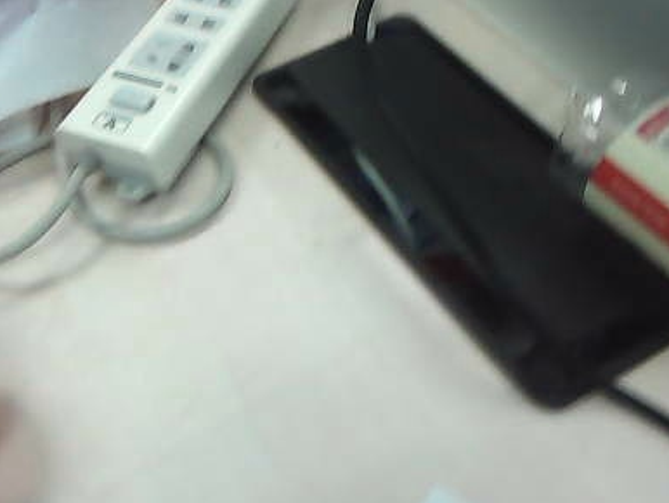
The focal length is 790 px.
[request] Need the closer of the surface at x=203, y=406 and the surface at x=451, y=110 to the camera.
[reply] The surface at x=203, y=406
[request] I'd like the distance from the camera to the surface at x=560, y=212.
[reply] 39.6 cm
[request] If you measured from the camera, would the surface at x=222, y=483 or the surface at x=501, y=224 be closer?
[reply] The surface at x=222, y=483
[request] For this image, is the surface at x=252, y=337 less than 20 cm away from the camera?
[reply] No
